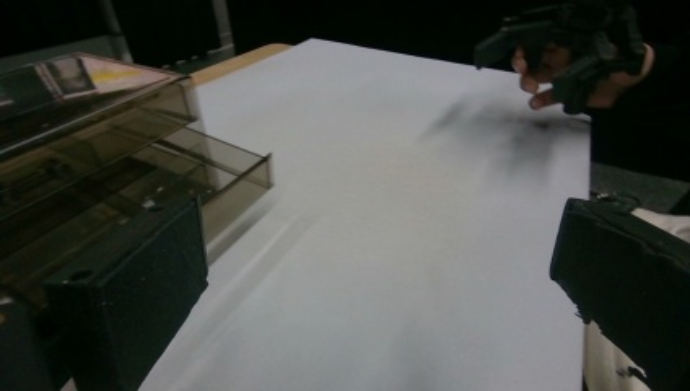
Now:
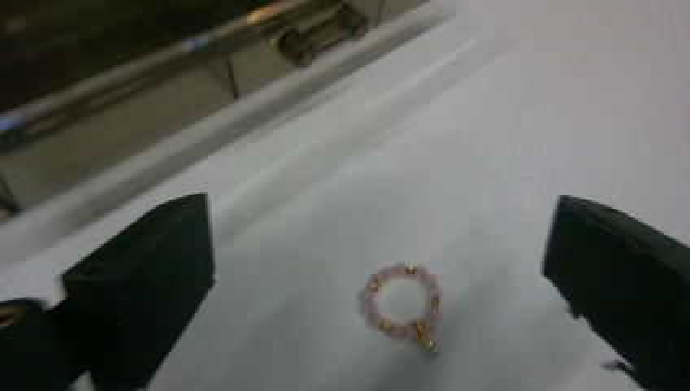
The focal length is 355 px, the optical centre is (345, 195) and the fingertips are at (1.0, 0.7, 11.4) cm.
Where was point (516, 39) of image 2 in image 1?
[318, 215]
